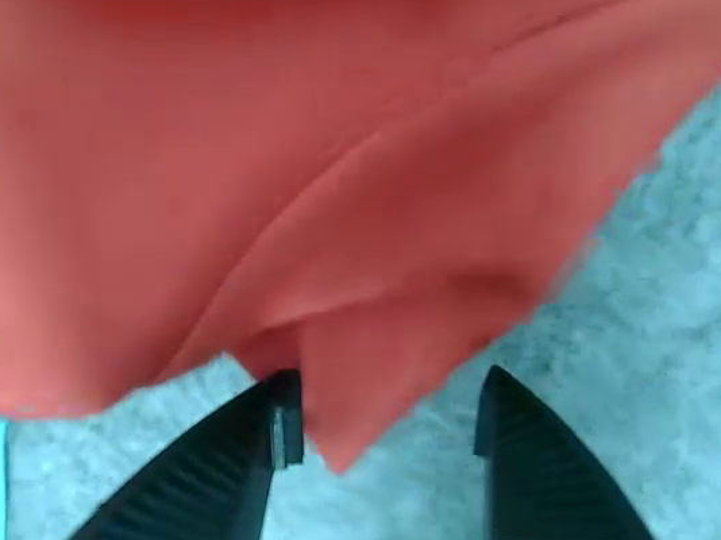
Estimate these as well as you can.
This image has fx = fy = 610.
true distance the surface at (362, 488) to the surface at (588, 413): 62 mm.
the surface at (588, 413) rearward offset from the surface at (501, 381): 31 mm.
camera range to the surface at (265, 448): 113 mm.
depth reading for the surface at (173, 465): 99 mm.
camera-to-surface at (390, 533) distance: 184 mm.
